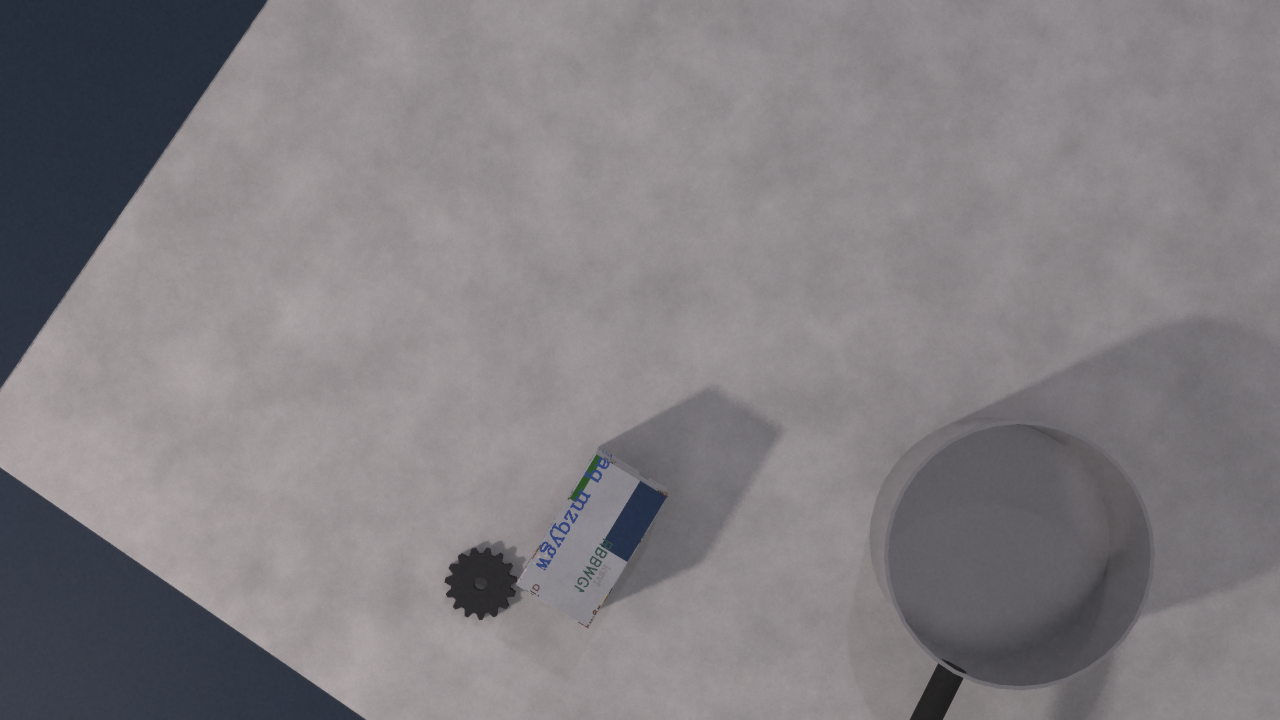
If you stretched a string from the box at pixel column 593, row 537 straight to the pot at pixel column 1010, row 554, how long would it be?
Between the box at pixel column 593, row 537 and the pot at pixel column 1010, row 554, the distance is 0.34 m.
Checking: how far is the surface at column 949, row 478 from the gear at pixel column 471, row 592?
Straight-line distance, the surface at column 949, row 478 to the gear at pixel column 471, row 592: 0.39 m.
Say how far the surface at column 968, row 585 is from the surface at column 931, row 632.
Taking depth into account, the surface at column 968, row 585 and the surface at column 931, row 632 are 0.05 m apart.
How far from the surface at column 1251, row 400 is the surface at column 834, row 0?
A string stretched from the surface at column 834, row 0 to the surface at column 1251, row 400 would measure 0.46 m.
